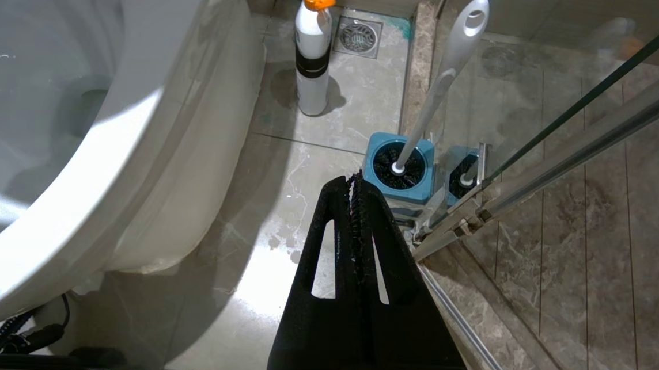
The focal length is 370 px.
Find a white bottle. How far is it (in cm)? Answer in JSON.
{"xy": [312, 16], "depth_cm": 56.8}
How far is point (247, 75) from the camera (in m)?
0.71
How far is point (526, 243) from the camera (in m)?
0.69
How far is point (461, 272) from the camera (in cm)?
66.0
